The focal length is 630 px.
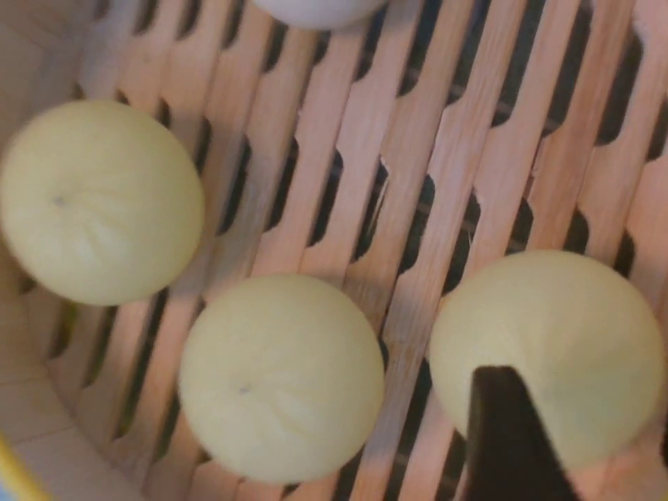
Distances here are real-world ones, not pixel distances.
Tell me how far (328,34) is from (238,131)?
0.040m

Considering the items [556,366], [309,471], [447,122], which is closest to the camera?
[556,366]

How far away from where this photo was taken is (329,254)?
18.9cm

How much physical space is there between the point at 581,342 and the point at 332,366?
2.34 inches

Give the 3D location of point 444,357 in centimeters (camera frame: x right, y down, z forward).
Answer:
(2.7, 2.7, 15.6)

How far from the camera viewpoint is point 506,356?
0.474ft

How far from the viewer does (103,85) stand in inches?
7.85

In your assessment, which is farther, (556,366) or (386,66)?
(386,66)

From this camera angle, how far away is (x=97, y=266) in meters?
0.169

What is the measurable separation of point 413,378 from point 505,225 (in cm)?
5.1

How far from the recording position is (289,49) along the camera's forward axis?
19.0cm

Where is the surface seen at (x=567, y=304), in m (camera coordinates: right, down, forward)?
(0.054, 0.013, 0.146)

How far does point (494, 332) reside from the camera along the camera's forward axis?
147 millimetres

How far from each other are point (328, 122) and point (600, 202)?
80mm

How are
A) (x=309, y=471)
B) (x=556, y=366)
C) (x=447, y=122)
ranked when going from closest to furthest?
1. (x=556, y=366)
2. (x=309, y=471)
3. (x=447, y=122)

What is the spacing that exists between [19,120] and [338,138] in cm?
10.1

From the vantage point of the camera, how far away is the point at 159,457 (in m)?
0.199

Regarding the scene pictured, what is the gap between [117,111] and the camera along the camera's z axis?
174 millimetres

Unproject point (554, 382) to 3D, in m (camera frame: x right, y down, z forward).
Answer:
(0.050, 0.030, 0.141)

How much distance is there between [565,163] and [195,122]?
4.31 inches

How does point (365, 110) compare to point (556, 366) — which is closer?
point (556, 366)

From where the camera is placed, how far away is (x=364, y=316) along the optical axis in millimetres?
176

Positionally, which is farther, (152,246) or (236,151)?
(236,151)
